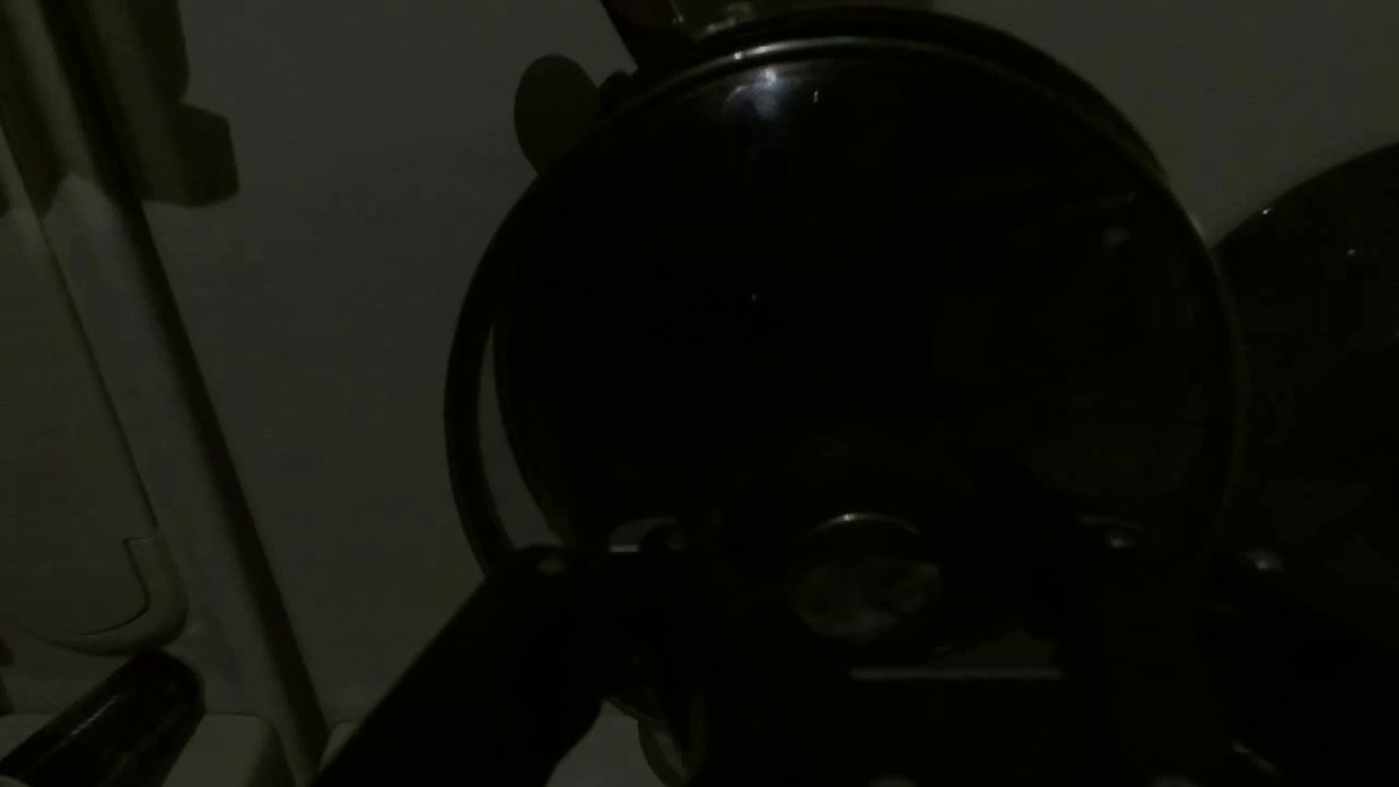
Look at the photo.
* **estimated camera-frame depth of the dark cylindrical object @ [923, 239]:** 16 cm.
